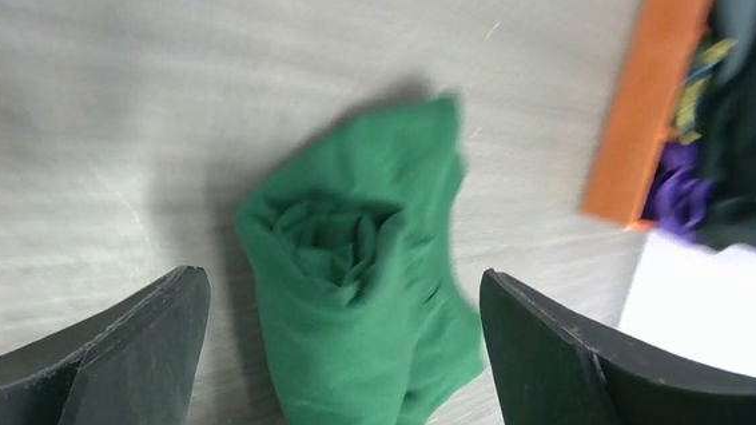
Question for the scene: gripper goes 0.5 in ahead in its facing direction — is the green cloth at pixel x=373, y=332 still beyond it? Return JSON. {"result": true}
What's the horizontal offset of the green cloth at pixel x=373, y=332 from the tool tip in this view? [inches] Return JSON. Count right as positive. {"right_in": 0.5}
